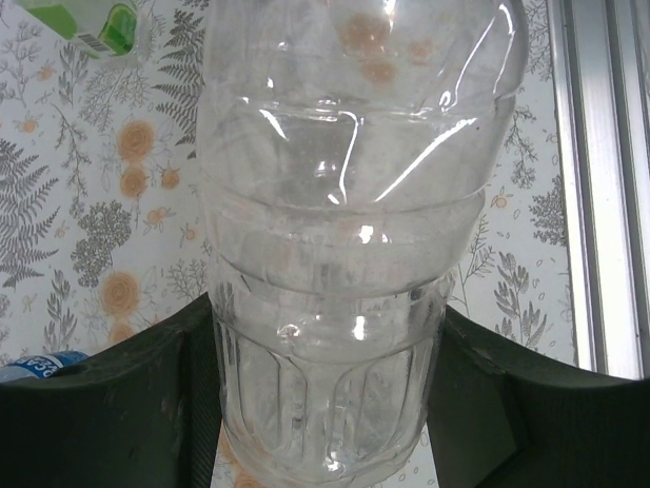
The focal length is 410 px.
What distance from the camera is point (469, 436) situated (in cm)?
8.5

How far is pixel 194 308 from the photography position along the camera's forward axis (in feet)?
0.391

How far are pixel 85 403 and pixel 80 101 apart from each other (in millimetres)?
448

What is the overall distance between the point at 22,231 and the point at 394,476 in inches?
16.35

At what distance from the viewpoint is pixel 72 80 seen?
0.418m

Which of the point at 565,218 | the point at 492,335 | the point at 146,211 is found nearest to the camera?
the point at 492,335

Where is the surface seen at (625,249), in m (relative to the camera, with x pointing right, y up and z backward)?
(0.219, -0.004, -0.302)

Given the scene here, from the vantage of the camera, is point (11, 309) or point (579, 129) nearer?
point (579, 129)

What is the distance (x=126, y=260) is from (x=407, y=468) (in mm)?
298

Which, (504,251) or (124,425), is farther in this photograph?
(504,251)

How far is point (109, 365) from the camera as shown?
0.078 m

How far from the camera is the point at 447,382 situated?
0.103 m

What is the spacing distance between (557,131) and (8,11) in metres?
0.571

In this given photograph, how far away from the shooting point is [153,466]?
0.079 m

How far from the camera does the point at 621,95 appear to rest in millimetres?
314

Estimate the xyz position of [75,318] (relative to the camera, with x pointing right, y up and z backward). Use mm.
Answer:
(-236, -71, -383)

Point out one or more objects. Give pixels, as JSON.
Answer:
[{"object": "colourless bottle", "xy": [333, 262]}]

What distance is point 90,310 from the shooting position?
1.249 ft
